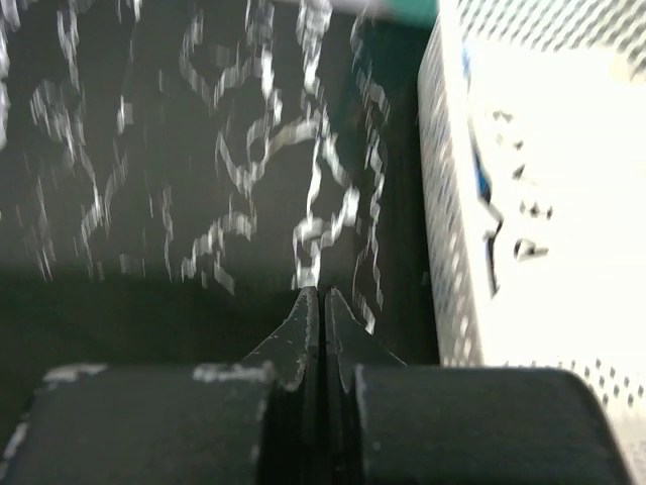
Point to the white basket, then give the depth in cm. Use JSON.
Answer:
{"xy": [444, 202], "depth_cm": 23.1}

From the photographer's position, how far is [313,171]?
27.2 cm

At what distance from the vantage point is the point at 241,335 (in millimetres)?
228

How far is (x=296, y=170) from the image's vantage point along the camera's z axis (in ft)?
0.883

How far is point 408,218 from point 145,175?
0.572 ft

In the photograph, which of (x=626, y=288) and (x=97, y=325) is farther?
(x=626, y=288)

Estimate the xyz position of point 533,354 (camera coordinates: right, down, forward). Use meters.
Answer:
(0.135, 0.070, 0.256)

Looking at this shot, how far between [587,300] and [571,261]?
29mm

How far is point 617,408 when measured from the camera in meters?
0.266

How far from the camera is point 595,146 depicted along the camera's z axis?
306mm

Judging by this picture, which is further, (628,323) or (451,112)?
(628,323)

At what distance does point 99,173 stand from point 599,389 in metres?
0.355

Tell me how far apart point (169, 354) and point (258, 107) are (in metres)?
0.173

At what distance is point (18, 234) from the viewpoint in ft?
0.711

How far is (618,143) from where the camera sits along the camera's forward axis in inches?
12.16

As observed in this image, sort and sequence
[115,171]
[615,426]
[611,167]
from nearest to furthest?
1. [115,171]
2. [615,426]
3. [611,167]

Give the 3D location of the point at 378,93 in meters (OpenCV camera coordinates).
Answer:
(0.040, -0.119, 0.306)

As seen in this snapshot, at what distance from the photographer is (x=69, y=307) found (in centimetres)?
21.2
